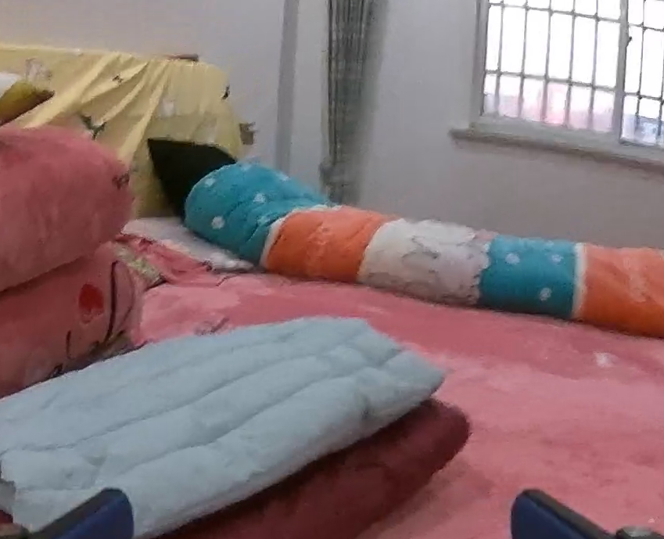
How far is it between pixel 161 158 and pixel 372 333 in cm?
108.6

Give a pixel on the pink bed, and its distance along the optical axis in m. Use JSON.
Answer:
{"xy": [603, 419], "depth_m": 0.704}

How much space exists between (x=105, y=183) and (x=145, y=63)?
1.01 m

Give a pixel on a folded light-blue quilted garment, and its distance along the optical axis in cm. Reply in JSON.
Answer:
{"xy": [188, 419], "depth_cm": 42.8}

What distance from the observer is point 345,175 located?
263.5 cm

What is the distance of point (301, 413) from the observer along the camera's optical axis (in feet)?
1.52

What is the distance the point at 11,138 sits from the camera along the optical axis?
611 mm

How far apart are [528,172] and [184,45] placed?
147.7cm

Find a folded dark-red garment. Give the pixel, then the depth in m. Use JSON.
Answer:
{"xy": [298, 513], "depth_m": 0.434}

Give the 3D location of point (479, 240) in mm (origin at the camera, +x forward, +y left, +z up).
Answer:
(1225, -311, 66)

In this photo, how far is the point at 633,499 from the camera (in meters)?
0.54

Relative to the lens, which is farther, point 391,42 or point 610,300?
point 391,42

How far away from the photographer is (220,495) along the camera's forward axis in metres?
0.38

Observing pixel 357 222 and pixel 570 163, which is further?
pixel 570 163

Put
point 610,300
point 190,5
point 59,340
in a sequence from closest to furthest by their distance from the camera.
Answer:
1. point 59,340
2. point 610,300
3. point 190,5

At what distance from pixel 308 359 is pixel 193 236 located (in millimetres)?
907

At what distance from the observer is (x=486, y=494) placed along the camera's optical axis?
1.826ft

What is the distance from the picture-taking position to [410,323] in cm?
103.7

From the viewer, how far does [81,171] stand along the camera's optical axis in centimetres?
63.3

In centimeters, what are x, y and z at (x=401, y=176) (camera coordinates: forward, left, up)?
(262.8, -31.0, 42.3)
